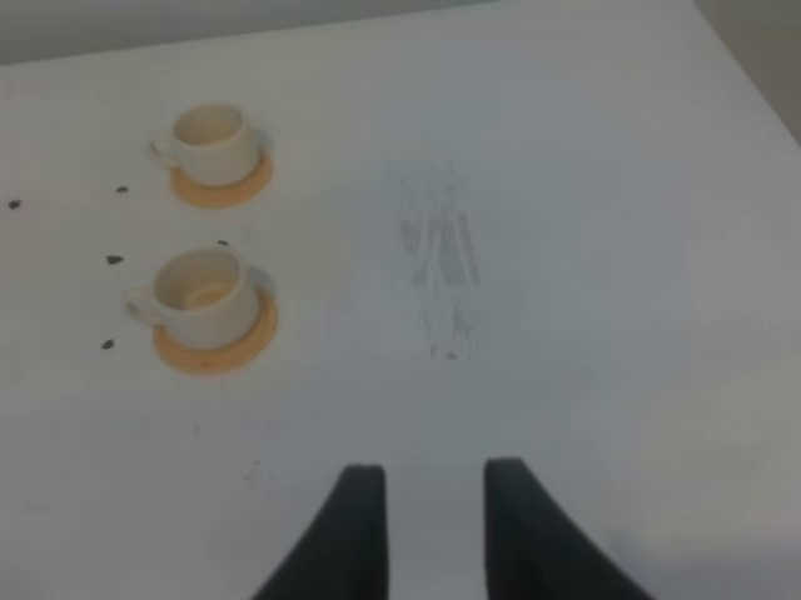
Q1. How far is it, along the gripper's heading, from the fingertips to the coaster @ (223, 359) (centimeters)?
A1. 27.9cm

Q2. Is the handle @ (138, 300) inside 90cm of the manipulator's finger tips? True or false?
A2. True

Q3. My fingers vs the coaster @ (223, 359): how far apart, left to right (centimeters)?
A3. 10.1cm to the left

